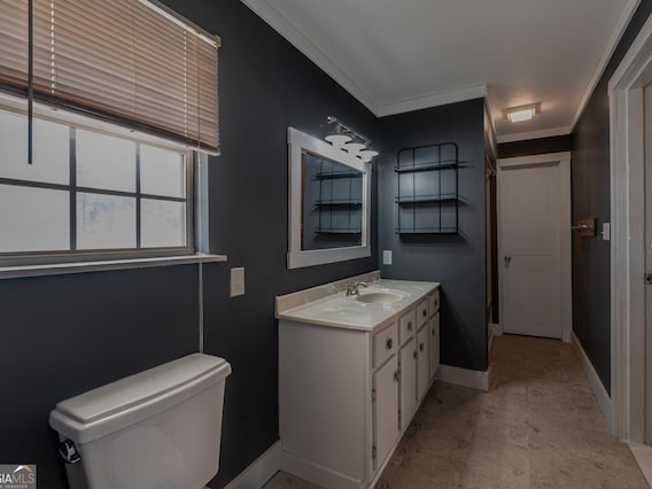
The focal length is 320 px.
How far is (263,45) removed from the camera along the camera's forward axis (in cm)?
169

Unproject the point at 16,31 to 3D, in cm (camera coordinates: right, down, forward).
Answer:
(-80, -55, 85)

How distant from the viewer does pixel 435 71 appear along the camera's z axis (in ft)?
7.84

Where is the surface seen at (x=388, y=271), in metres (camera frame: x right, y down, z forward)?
(0.59, 0.25, 3.02)

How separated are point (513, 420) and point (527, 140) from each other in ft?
10.4

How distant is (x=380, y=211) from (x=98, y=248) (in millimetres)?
2335

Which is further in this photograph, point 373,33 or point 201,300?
point 373,33

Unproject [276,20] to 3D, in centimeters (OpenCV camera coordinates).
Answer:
(-27, -120, 173)

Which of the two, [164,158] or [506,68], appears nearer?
[164,158]

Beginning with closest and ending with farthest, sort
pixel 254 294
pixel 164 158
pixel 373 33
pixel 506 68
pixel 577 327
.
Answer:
pixel 164 158, pixel 254 294, pixel 373 33, pixel 506 68, pixel 577 327

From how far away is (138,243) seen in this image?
1.23 m

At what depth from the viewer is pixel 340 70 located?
7.65ft

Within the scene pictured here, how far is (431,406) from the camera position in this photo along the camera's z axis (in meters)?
2.36

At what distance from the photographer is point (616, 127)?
76.2 inches

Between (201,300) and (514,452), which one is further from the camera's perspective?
(514,452)

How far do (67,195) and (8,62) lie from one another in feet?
1.23

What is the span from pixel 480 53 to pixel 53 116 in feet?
7.75

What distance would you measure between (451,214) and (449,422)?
1.58m

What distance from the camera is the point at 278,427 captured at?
5.75 feet

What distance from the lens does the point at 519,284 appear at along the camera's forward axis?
3993 mm

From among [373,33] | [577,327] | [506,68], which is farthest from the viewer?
[577,327]

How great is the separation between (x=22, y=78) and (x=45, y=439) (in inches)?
38.9

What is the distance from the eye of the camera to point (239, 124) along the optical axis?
5.06 ft
